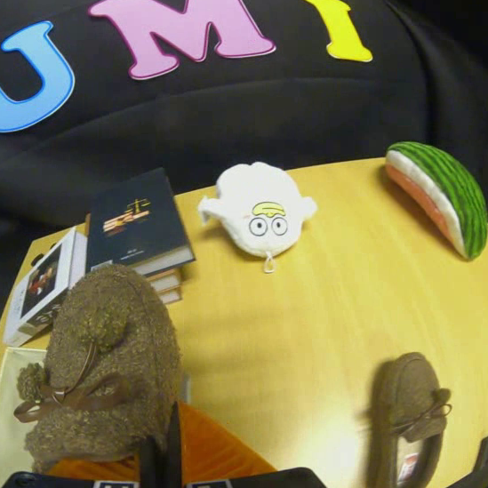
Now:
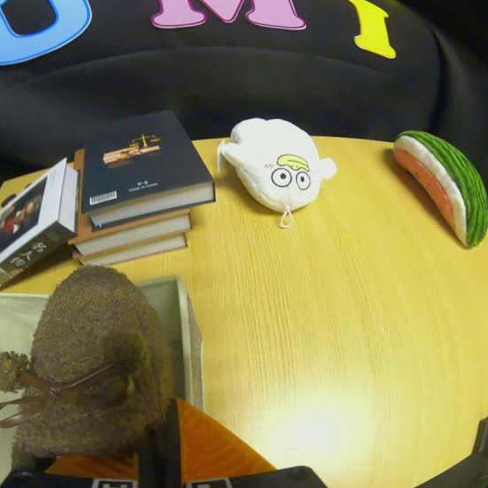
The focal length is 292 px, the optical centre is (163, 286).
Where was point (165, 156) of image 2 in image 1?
[153, 221]
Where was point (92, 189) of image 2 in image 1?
[93, 259]
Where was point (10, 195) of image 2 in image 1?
[38, 254]
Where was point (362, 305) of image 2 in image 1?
[344, 339]
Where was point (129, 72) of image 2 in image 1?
[121, 132]
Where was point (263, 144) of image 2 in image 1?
[240, 194]
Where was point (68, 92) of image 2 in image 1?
[72, 157]
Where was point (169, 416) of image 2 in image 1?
on the gripper
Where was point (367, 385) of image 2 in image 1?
[347, 416]
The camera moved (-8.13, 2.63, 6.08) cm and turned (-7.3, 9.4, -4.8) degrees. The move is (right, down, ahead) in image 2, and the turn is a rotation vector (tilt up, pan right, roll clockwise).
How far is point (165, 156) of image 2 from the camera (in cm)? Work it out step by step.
Match in image 1: (153, 221)
Lens distortion: too large to triangulate
Estimated depth ≈ 37.1 cm
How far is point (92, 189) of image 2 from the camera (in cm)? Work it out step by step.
Match in image 1: (93, 259)
Lens distortion: too large to triangulate
Estimated depth ≈ 35.8 cm
